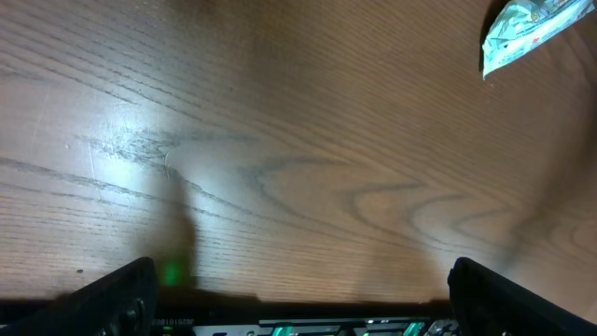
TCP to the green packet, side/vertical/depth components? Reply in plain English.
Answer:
About 224 mm to the right, 74 mm up and 253 mm forward.
